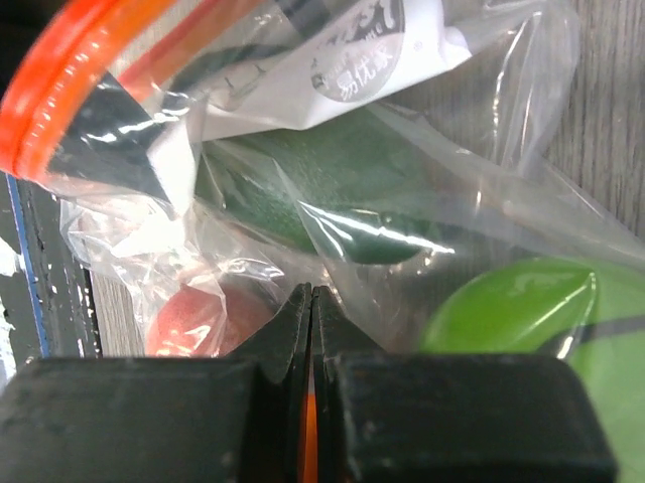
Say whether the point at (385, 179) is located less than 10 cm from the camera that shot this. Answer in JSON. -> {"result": false}
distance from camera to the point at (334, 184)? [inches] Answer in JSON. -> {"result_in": 6.2}
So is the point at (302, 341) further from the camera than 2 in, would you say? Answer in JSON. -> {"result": true}
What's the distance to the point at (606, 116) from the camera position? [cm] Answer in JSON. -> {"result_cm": 11.8}
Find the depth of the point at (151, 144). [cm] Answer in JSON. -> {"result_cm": 12.6}
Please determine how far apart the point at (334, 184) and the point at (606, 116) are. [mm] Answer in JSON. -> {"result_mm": 90}
